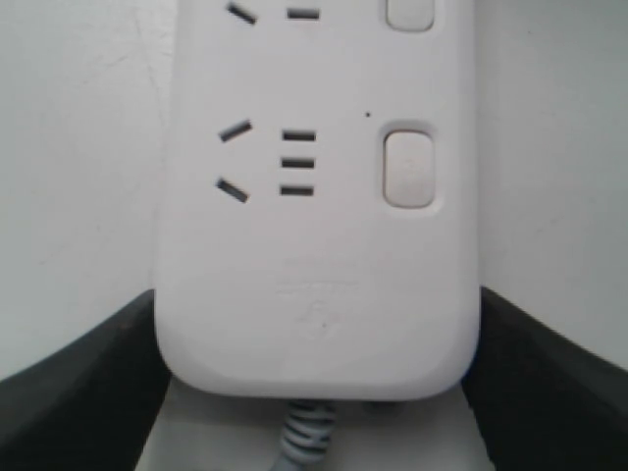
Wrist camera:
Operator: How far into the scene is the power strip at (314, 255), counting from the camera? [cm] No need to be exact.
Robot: 10 centimetres
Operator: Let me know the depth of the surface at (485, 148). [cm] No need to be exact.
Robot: 14 centimetres
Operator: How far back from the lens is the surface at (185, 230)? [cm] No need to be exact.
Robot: 10 centimetres
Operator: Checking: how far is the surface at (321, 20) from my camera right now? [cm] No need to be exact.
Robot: 11 centimetres
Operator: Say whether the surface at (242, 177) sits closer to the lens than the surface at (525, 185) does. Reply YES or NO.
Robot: YES
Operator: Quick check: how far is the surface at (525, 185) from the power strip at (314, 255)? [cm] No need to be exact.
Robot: 7 centimetres
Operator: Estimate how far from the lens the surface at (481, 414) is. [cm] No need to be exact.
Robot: 9 centimetres
